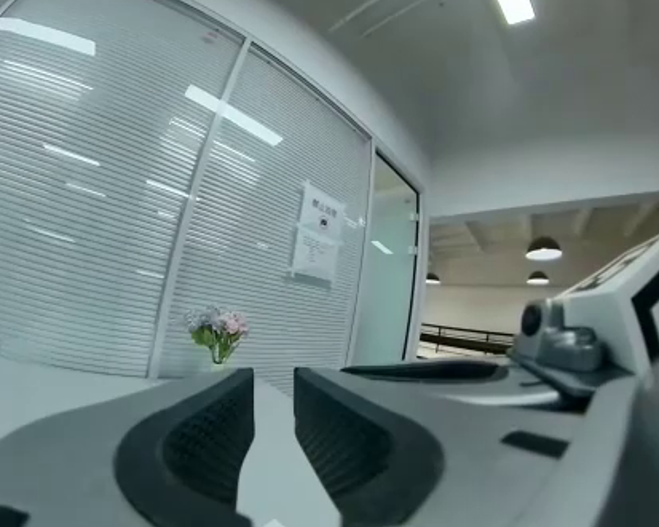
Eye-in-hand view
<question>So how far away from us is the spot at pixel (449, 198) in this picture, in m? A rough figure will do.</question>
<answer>~2.30 m</answer>
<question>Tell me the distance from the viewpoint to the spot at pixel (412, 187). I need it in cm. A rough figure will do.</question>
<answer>~229 cm</answer>
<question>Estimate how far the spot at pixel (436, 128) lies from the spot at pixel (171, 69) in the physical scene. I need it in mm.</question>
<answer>~2782 mm</answer>
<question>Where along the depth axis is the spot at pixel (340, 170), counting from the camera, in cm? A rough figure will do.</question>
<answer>~142 cm</answer>
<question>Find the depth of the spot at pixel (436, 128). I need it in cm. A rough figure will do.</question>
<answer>~255 cm</answer>
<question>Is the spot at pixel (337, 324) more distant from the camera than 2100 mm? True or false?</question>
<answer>false</answer>
